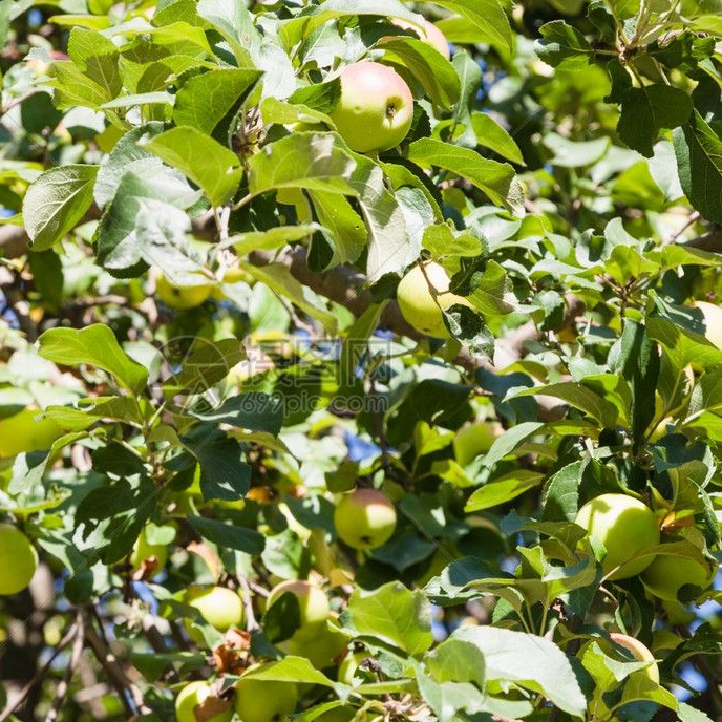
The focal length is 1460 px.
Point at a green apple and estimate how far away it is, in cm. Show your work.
Location: (373, 107)
Edge pixels: (369, 61), (376, 151)
Size in pixels = √((376 - 369)² + (151 - 61)²) = 90 px
Actual size ≈ 5.9 cm
Depth = focal length · actual size / size in pixels = 1460 · 5.9 / 90 = 95.7 cm
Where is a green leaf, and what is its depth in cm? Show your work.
Location: (527, 664)
Edge pixels: (460, 625), (586, 700)
Size in pixels = √((586 - 460)² + (700 - 625)²) = 147 px
Actual size ≈ 8.7 cm
Depth = focal length · actual size / size in pixels = 1460 · 8.7 / 147 = 86.4 cm
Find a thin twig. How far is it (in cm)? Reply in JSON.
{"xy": [52, 718], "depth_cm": 134.8}
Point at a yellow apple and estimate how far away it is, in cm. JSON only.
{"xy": [2, 559], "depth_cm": 127.0}
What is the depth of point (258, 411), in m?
1.03
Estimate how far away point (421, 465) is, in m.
1.38
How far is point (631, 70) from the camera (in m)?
1.07
